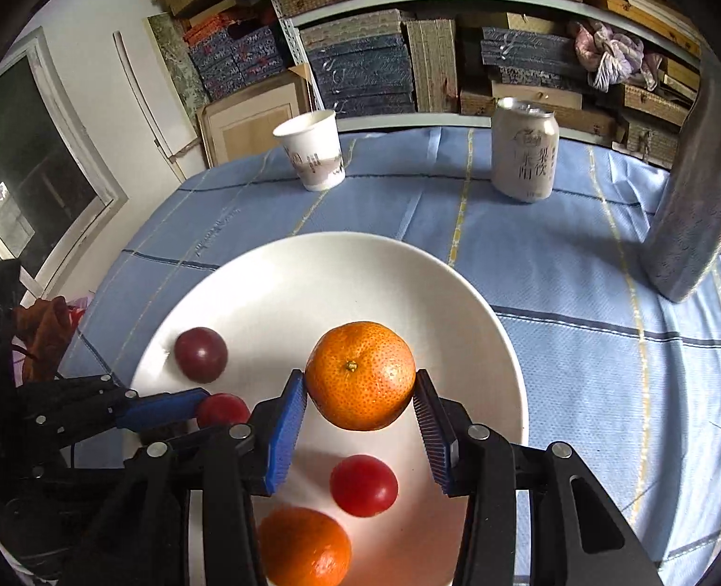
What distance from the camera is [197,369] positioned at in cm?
16.5

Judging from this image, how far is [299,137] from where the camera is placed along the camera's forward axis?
0.266 meters

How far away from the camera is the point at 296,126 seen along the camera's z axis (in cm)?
30.1

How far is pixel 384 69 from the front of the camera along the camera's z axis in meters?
0.856

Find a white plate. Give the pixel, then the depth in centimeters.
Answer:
(340, 275), 20.4 centimeters

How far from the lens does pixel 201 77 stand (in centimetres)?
102.8

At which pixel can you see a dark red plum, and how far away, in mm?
[200, 355], 165 mm

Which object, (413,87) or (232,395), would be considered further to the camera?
(413,87)

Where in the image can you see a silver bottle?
[689,194]

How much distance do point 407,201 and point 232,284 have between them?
0.179m

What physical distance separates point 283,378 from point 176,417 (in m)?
0.074

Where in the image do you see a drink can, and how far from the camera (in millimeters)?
[527,150], 193 millimeters

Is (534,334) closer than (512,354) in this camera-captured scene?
No

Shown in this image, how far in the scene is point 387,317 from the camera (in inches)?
7.24

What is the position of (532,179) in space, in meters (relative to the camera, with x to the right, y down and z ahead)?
(0.153, -0.102, 0.212)

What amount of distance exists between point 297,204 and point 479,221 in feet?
0.658

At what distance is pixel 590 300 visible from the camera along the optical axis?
161mm

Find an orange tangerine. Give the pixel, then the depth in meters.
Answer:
[360, 376], 0.103 meters

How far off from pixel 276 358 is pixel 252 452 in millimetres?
121

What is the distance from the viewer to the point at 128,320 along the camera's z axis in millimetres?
273

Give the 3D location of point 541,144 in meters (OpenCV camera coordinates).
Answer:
(0.149, -0.124, 0.183)

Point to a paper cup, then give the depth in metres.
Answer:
(315, 152), 0.284 metres

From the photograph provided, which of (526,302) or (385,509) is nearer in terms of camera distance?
(385,509)
